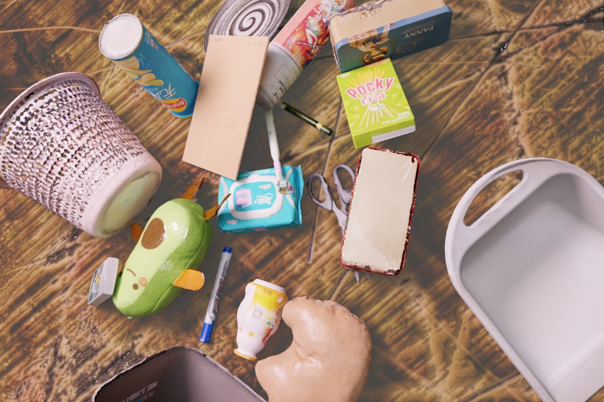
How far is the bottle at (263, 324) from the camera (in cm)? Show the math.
Opposite edges: (270, 282), (243, 358)
Actual size parallel to the image plane ≈ 11.3 cm
Size in pixels = √((270 - 243)² + (358 - 282)²) = 81 px
Focal length ≈ 520 px
Depth = focal length · actual size / size in pixels = 520 · 11.3 / 81 = 72.5 cm
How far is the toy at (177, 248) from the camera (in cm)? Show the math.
Opposite edges: (195, 182), (157, 312)
Actual size parallel to the image plane ≈ 20.1 cm
Size in pixels = √((195 - 157)² + (312 - 182)²) = 135 px
Depth = focal length · actual size / size in pixels = 520 · 20.1 / 135 = 77.4 cm
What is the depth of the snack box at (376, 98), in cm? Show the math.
Opposite edges: (362, 66), (387, 139)
Actual size parallel to the image plane ≈ 11.1 cm
Size in pixels = √((387 - 362)² + (139 - 66)²) = 77 px
Depth = focal length · actual size / size in pixels = 520 · 11.1 / 77 = 75.0 cm
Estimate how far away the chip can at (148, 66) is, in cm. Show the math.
Opposite edges: (104, 26), (195, 103)
Actual size parallel to the image plane ≈ 18.5 cm
Size in pixels = √((195 - 104)² + (103 - 26)²) = 119 px
Depth = focal length · actual size / size in pixels = 520 · 18.5 / 119 = 80.8 cm
